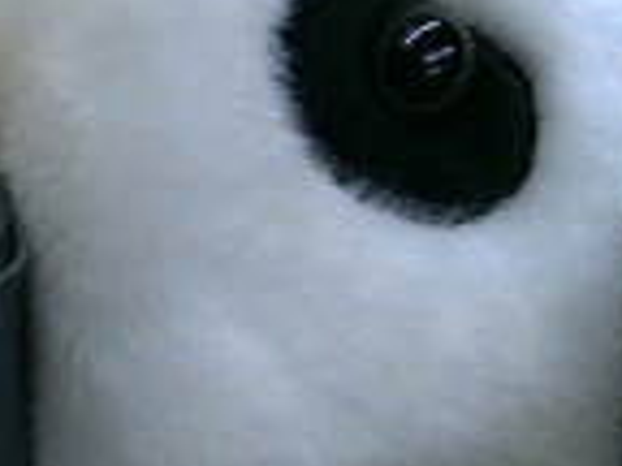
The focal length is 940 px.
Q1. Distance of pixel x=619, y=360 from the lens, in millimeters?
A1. 80 mm.

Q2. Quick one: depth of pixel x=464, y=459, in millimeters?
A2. 77 mm.

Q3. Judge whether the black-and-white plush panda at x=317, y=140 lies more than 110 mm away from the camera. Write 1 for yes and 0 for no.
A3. 0

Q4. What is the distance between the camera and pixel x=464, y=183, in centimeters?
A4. 7.6 cm.

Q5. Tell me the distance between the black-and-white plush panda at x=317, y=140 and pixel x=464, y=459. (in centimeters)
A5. 2.8 cm.

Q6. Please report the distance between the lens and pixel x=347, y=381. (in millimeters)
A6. 74 mm.

